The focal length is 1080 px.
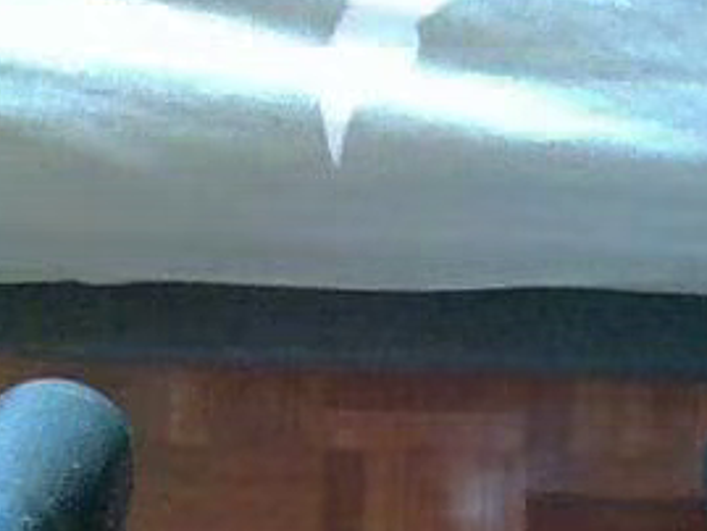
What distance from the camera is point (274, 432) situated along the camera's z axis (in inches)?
27.14

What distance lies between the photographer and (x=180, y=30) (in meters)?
0.247

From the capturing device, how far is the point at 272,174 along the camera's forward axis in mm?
264

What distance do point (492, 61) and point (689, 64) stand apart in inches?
1.71

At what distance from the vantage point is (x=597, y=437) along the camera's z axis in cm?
67.5

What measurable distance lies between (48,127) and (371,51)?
7.9 cm

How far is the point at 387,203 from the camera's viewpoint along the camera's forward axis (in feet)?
0.893

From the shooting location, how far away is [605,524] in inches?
26.54

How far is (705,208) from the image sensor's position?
0.897ft

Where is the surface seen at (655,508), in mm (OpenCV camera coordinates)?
(192, 156, 670)

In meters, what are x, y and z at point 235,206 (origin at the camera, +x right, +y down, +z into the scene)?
(-0.031, -0.014, 0.276)

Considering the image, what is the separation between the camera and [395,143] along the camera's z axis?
0.828ft

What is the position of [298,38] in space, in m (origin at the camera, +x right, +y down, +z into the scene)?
(-0.013, -0.050, 0.245)

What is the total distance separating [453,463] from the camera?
0.686m
